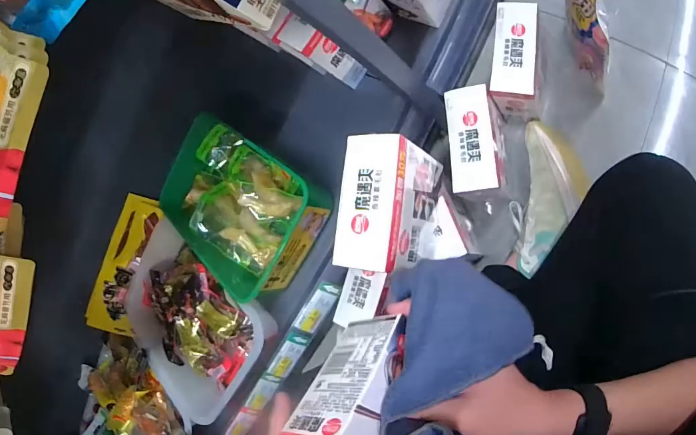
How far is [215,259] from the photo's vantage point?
2.209 feet

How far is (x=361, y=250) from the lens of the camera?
1.316 ft

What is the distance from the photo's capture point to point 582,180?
516 mm

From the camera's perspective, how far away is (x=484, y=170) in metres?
0.487

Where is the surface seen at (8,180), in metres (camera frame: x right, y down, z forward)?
(-0.293, -0.026, 0.265)

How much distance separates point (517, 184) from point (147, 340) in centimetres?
73.2

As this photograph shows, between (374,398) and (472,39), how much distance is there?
53.6cm

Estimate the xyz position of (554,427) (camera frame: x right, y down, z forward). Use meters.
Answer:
(0.164, 0.161, 0.255)

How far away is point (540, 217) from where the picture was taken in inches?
20.14

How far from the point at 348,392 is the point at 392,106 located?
42.1 cm

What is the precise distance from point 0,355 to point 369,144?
0.492m

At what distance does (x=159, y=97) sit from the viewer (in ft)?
2.001

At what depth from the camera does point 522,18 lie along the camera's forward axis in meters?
0.471

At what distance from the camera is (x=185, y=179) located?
2.293ft

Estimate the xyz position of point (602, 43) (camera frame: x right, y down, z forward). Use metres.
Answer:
(0.332, -0.202, 0.409)

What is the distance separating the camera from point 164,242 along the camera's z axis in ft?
2.424

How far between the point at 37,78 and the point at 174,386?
59.5 centimetres
